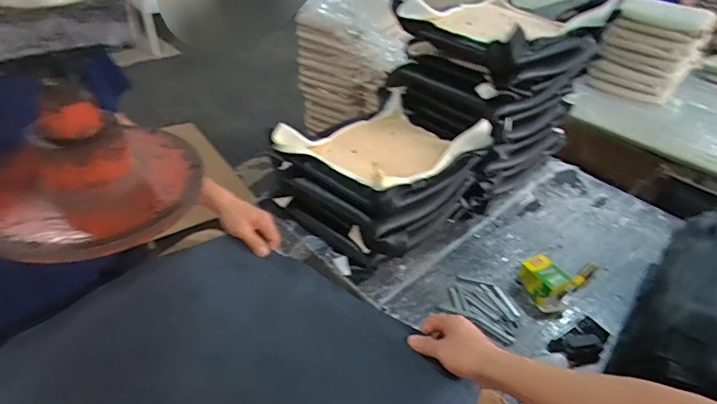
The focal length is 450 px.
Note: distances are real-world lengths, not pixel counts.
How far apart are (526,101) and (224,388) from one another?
1134mm

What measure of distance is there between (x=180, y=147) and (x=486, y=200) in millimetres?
1253

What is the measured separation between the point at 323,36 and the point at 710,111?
77.26 inches

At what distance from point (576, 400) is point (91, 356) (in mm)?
628

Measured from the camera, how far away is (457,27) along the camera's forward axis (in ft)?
4.33

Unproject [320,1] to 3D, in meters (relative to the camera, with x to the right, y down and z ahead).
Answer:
(-0.177, -0.923, 2.065)

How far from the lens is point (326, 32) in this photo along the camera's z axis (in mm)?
2121

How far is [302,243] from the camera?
1315 millimetres

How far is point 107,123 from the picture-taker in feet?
0.98

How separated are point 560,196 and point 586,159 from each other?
1.12 metres

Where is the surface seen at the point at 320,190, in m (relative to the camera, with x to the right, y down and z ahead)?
(-0.110, -0.033, 1.282)

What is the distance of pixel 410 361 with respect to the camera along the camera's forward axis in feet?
2.08

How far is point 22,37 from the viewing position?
215 millimetres

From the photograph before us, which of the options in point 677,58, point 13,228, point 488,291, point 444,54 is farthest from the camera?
point 677,58

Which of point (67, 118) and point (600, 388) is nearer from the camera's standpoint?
point (67, 118)

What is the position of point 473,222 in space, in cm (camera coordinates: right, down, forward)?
(36.5, 6.4, 141.5)

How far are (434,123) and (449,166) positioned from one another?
0.22 metres

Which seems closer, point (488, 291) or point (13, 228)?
point (13, 228)

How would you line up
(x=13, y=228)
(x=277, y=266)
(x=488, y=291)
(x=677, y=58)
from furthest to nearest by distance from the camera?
1. (x=677, y=58)
2. (x=488, y=291)
3. (x=277, y=266)
4. (x=13, y=228)

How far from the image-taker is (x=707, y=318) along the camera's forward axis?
0.88 meters

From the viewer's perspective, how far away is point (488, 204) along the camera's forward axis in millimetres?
1476

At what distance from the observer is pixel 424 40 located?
1.38 metres

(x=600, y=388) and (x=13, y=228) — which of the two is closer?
(x=13, y=228)
